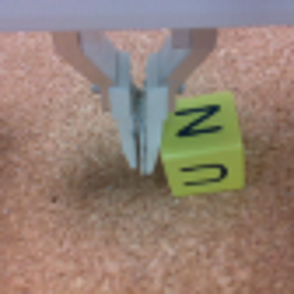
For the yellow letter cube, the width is 3.4 centimeters.
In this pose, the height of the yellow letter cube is 3.7 centimeters.
